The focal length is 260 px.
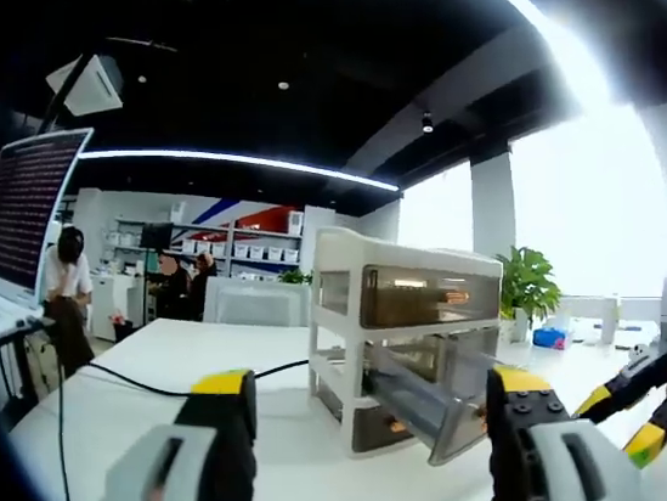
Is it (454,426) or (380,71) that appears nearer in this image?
(454,426)

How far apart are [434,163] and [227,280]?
11.306 ft

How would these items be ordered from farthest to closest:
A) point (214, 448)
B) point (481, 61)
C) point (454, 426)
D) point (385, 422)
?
point (481, 61) → point (385, 422) → point (454, 426) → point (214, 448)

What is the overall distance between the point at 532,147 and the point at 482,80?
3.010 ft

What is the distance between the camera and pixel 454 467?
0.557 feet

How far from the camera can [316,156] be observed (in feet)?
12.77

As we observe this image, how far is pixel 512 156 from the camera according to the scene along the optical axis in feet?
7.15

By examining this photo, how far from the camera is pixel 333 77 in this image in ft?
7.16

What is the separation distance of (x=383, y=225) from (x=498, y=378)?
4988mm

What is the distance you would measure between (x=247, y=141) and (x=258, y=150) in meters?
0.28

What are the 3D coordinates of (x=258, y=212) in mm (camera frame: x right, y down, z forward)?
(-1583, -805, 5171)

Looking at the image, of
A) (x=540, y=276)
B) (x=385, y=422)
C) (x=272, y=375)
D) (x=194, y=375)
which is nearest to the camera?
(x=385, y=422)

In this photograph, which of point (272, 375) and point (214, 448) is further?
point (272, 375)

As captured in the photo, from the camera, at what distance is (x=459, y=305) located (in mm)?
267

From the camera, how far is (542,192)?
1.83m

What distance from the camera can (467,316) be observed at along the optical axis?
271 millimetres

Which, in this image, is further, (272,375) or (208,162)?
(208,162)

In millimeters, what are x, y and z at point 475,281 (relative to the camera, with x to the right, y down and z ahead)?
(175, 37, 280)

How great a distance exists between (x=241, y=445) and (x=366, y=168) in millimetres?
4272

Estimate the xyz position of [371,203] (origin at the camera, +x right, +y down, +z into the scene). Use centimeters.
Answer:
(80.4, -101.7, 544.5)

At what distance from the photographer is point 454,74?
1671 mm

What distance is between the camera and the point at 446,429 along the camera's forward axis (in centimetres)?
12.0

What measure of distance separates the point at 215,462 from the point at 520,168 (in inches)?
118.10
